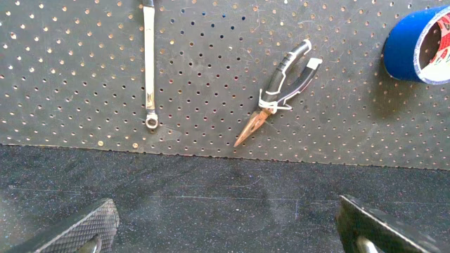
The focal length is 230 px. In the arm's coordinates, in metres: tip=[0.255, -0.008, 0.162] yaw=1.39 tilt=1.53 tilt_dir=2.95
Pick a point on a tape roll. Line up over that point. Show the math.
Tape roll: at (418, 42)
Where the gripper would land: below the image
Gap right in the image ≈ 0.226 m
Gap up in the image ≈ 0.226 m
Image right, in the arm's axes = (cos(yaw), sin(yaw)) = (cos(1.39), sin(1.39)) = (0.180, 0.984)
Image up, in the arm's axes = (-sin(yaw), cos(yaw)) = (-0.984, 0.180)
Move = gap right × image right + gap up × image up = 0.226 × (0.180, 0.984) + 0.226 × (-0.984, 0.180) = (-0.182, 0.263) m
Target = tip + move = (0.255, -0.008) + (-0.182, 0.263) = (0.073, 0.255) m
Distance to move = √((-0.182)² + 0.263²) = 0.320 m
Lined up before the move (within 0.02 m)? 0.320 ≥ 0.02, so no
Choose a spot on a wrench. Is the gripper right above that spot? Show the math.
Wrench: at (149, 101)
Where the gripper would land: below the image
Gap right in the image ≈ -0.102 m
Gap up in the image ≈ 0.235 m
Image right, in the arm's axes = (cos(yaw), sin(yaw)) = (cos(1.39), sin(1.39)) = (0.180, 0.984)
Image up, in the arm's axes = (-sin(yaw), cos(yaw)) = (-0.984, 0.180)
Move = gap right × image right + gap up × image up = -0.102 × (0.180, 0.984) + 0.235 × (-0.984, 0.180) = (-0.250, -0.058) m
Target = tip + move = (0.255, -0.008) + (-0.250, -0.058) = (0.005, -0.066) m
Distance to move = √((-0.250)² + (-0.058)²) = 0.257 m
Lined up (within 0.02 m)? 0.257 ≥ 0.02, so no
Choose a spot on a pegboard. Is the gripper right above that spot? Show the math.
Pegboard: at (366, 119)
Where the gripper would land: below the image
Gap right in the image ≈ 0.238 m
Gap up in the image ≈ 0.264 m
Image right, in the arm's axes = (cos(yaw), sin(yaw)) = (cos(1.39), sin(1.39)) = (0.180, 0.984)
Image up, in the arm's axes = (-sin(yaw), cos(yaw)) = (-0.984, 0.180)
Move = gap right × image right + gap up × image up = 0.238 × (0.180, 0.984) + 0.264 × (-0.984, 0.180) = (-0.217, 0.282) m
Target = tip + move = (0.255, -0.008) + (-0.217, 0.282) = (0.038, 0.274) m
Distance to move = √((-0.217)² + 0.282²) = 0.356 m
Lined up (within 0.02 m)? 0.356 ≥ 0.02, so no
